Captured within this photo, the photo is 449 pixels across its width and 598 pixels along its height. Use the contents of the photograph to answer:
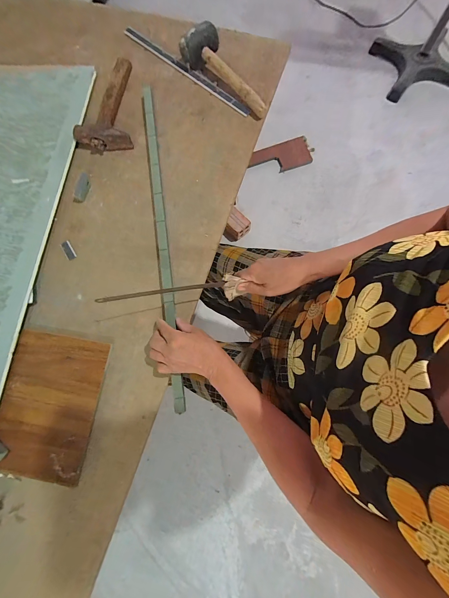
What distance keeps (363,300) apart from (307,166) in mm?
1096

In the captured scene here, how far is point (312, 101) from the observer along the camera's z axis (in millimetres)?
1198

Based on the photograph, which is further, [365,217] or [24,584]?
[365,217]

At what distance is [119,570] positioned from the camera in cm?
83.5

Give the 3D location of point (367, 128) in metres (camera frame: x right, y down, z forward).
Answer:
(0.681, -0.814, 1.171)

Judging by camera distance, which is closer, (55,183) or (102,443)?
(102,443)

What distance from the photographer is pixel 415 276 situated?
0.722 ft

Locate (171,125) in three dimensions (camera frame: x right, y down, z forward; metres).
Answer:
(-0.118, -0.388, 0.551)

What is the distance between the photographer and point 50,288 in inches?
18.76

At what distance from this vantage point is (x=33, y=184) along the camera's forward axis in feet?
1.642

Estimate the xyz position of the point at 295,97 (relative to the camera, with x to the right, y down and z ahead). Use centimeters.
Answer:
(35.0, -98.7, 120.5)

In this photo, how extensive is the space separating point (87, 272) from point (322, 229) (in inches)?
36.83

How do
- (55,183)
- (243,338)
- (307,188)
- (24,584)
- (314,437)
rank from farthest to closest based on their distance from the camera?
(307,188) > (243,338) > (55,183) > (24,584) > (314,437)

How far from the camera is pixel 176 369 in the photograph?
40.6 centimetres

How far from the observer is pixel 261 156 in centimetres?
112.9

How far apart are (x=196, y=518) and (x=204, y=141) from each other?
1.142 metres

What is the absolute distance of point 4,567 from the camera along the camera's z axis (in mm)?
378

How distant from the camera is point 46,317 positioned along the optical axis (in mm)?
461

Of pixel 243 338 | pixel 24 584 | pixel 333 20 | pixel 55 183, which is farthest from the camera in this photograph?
pixel 333 20

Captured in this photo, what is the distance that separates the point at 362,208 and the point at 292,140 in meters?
0.449

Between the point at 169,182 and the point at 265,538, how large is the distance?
1123 millimetres

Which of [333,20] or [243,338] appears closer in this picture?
[243,338]

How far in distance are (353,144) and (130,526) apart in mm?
1782
